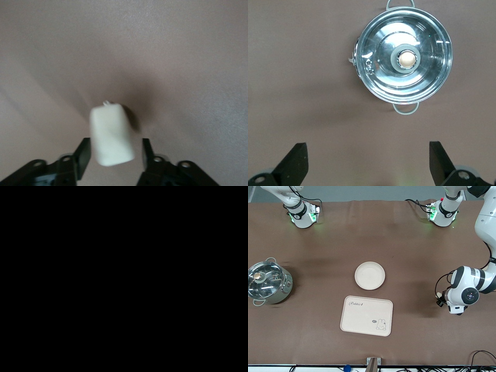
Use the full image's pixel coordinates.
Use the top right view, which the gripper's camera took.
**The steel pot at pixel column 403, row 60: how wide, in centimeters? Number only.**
25

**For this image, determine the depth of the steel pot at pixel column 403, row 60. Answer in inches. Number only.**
18

